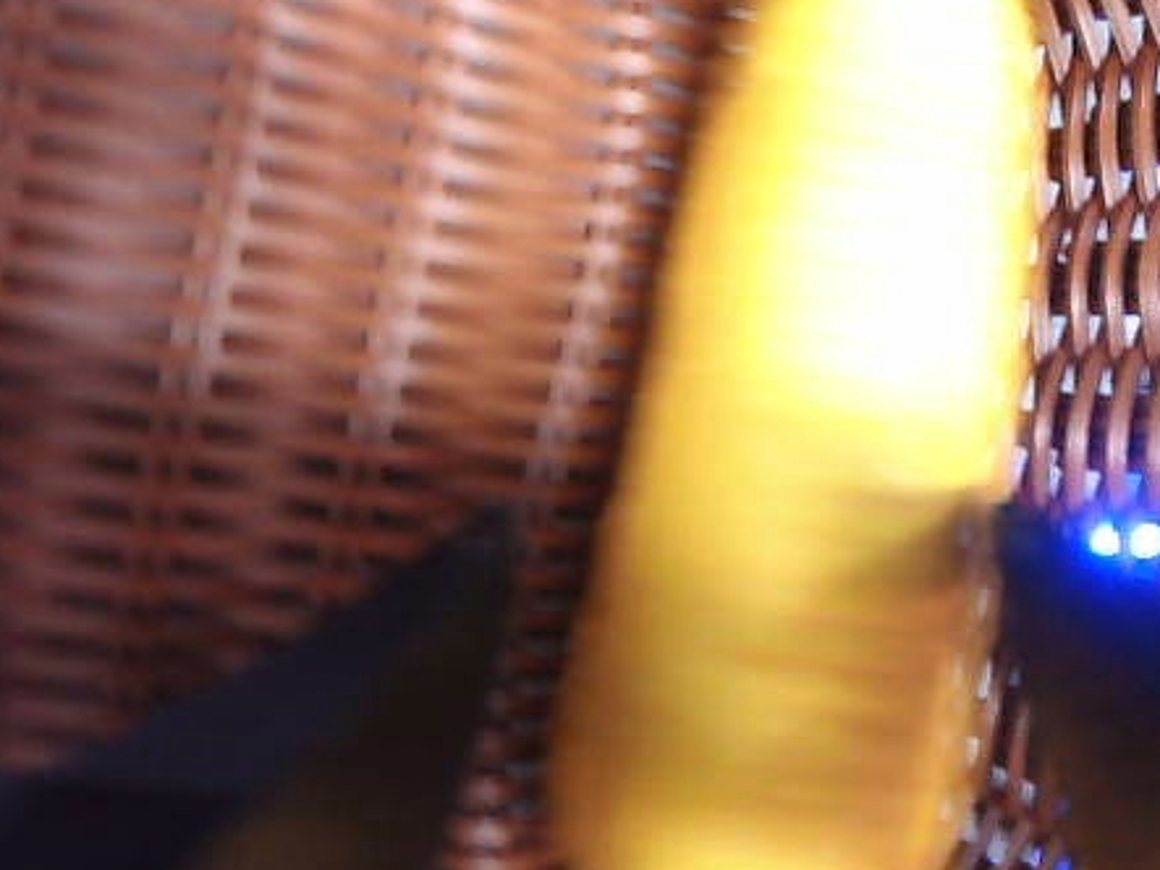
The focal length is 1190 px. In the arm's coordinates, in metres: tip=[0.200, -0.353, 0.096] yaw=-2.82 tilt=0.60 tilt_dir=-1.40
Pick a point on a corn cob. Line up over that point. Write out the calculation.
Corn cob: pixel (828, 457)
Where the gripper would land: (752, 539)
Error right in the picture ≈ 0.009 m
Error up in the picture ≈ 0.009 m
Picture right, in the arm's axes = (cos(yaw), sin(yaw)) = (cos(-2.82), sin(-2.82)) = (-0.949, -0.316)
Picture up, in the arm's axes = (-sin(yaw), cos(yaw)) = (0.316, -0.949)
Move = error right × picture right + error up × picture up = 0.009 × (-0.949, -0.316) + 0.009 × (0.316, -0.949) = (-0.006, -0.011) m
Goal = tip + move = (0.200, -0.353) + (-0.006, -0.011) = (0.194, -0.364) m
Distance to move = √((-0.006)² + (-0.011)²) = 0.013 m
Lined up to begin with (within 0.02 m)? 0.013 < 0.02, so yes
